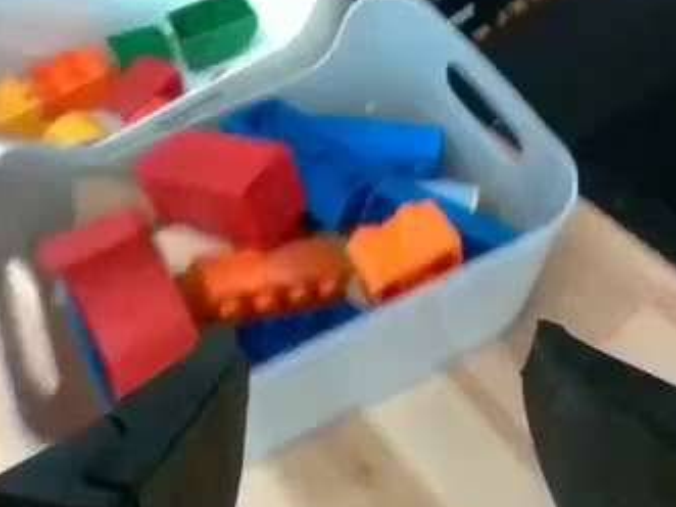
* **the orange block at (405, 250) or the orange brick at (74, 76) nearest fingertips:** The orange block.
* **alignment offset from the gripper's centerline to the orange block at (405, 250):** Right by 1.8 cm, down by 2.5 cm.
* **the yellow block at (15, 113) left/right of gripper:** Left.
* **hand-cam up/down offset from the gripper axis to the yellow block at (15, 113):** Up by 0.4 cm.
